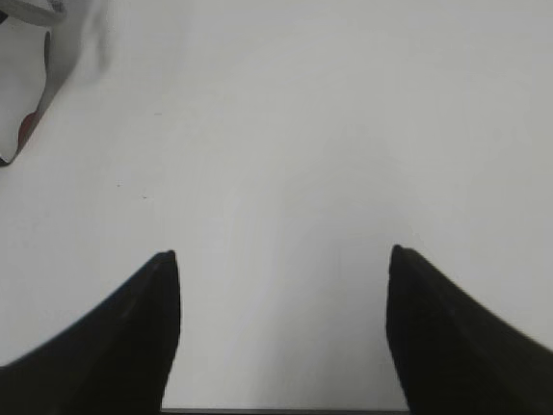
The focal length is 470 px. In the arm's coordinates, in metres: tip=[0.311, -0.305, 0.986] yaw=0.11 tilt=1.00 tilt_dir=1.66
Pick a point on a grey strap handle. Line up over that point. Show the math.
Grey strap handle: at (33, 14)
Where the gripper would land: (264, 410)
Error right in the picture ≈ -0.195 m
Error up in the picture ≈ 0.291 m
Picture right, in the arm's axes = (cos(yaw), sin(yaw)) = (cos(0.11), sin(0.11)) = (0.994, 0.110)
Picture up, in the arm's axes = (-sin(yaw), cos(yaw)) = (-0.110, 0.994)
Move = error right * picture right + error up * picture up = -0.195 * (0.994, 0.110) + 0.291 * (-0.110, 0.994) = (-0.226, 0.268) m
Target = tip + move = (0.311, -0.305) + (-0.226, 0.268) = (0.085, -0.037) m
Length of the move = sqrt((-0.226)^2 + 0.268^2) = 0.351 m
Already lined up (within 0.02 m)? 0.351 >= 0.02, so no
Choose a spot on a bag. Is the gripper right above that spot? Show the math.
Bag: at (13, 26)
Where the gripper would land: (264, 410)
Error right in the picture ≈ -0.216 m
Error up in the picture ≈ 0.292 m
Picture right, in the arm's axes = (cos(yaw), sin(yaw)) = (cos(0.11), sin(0.11)) = (0.994, 0.110)
Picture up, in the arm's axes = (-sin(yaw), cos(yaw)) = (-0.110, 0.994)
Move = error right * picture right + error up * picture up = -0.216 * (0.994, 0.110) + 0.292 * (-0.110, 0.994) = (-0.247, 0.266) m
Target = tip + move = (0.311, -0.305) + (-0.247, 0.266) = (0.064, -0.039) m
Length of the move = sqrt((-0.247)^2 + 0.266^2) = 0.363 m
Lined up (within 0.02 m)? 0.363 >= 0.02, so no
